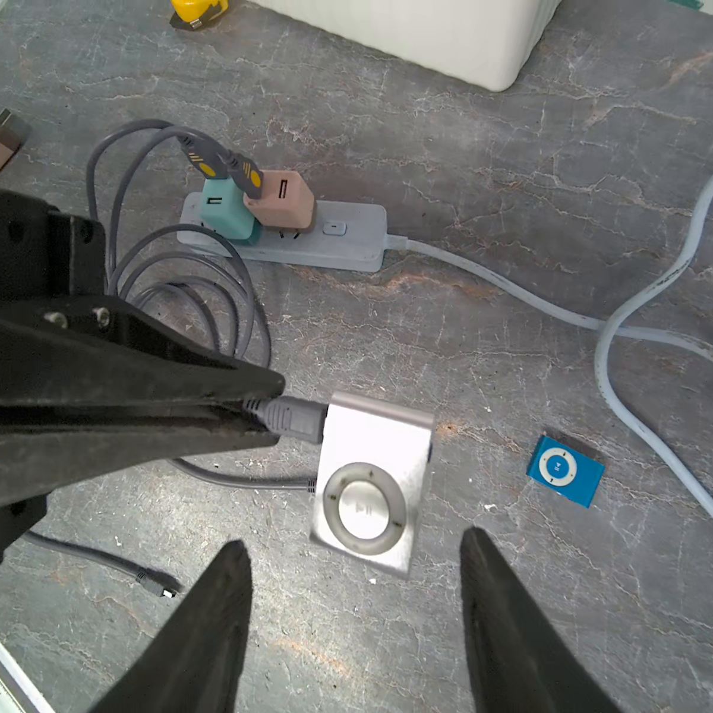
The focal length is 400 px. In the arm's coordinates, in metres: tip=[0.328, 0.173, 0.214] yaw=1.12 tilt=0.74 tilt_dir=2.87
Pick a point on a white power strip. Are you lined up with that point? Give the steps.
White power strip: pixel (345, 239)
Spot straight below the gripper: (353, 567)
Gap right in the image ~ -0.031 m
Gap up in the image ~ 0.177 m
Image right, in the arm's axes = (cos(yaw), sin(yaw)) = (cos(1.12), sin(1.12)) = (0.436, 0.900)
Image up, in the arm's axes = (-sin(yaw), cos(yaw)) = (-0.900, 0.436)
Move = gap right * image right + gap up * image up = -0.031 * (0.436, 0.900) + 0.177 * (-0.900, 0.436) = (-0.173, 0.049) m
Target = tip + move = (0.328, 0.173) + (-0.173, 0.049) = (0.155, 0.222) m
Distance to move = sqrt((-0.173)**2 + 0.049**2) = 0.180 m
Lined up (within 0.02 m)? 0.180 >= 0.02, so no
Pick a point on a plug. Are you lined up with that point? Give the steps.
Plug: pixel (286, 204)
Spot straight below the gripper: (353, 567)
Gap right in the image ~ -0.064 m
Gap up in the image ~ 0.180 m
Image right, in the arm's axes = (cos(yaw), sin(yaw)) = (cos(1.12), sin(1.12)) = (0.436, 0.900)
Image up, in the arm's axes = (-sin(yaw), cos(yaw)) = (-0.900, 0.436)
Move = gap right * image right + gap up * image up = -0.064 * (0.436, 0.900) + 0.180 * (-0.900, 0.436) = (-0.190, 0.021) m
Target = tip + move = (0.328, 0.173) + (-0.190, 0.021) = (0.138, 0.194) m
Distance to move = sqrt((-0.190)**2 + 0.021**2) = 0.191 m
Lined up (within 0.02 m)? 0.191 >= 0.02, so no
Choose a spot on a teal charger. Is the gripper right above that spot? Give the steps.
Teal charger: pixel (226, 216)
Spot straight below the gripper: (353, 567)
Gap right in the image ~ -0.108 m
Gap up in the image ~ 0.178 m
Image right, in the arm's axes = (cos(yaw), sin(yaw)) = (cos(1.12), sin(1.12)) = (0.436, 0.900)
Image up, in the arm's axes = (-sin(yaw), cos(yaw)) = (-0.900, 0.436)
Move = gap right * image right + gap up * image up = -0.108 * (0.436, 0.900) + 0.178 * (-0.900, 0.436) = (-0.207, -0.020) m
Target = tip + move = (0.328, 0.173) + (-0.207, -0.020) = (0.121, 0.153) m
Distance to move = sqrt((-0.207)**2 + (-0.020)**2) = 0.208 m
Lined up (within 0.02 m)? 0.208 >= 0.02, so no
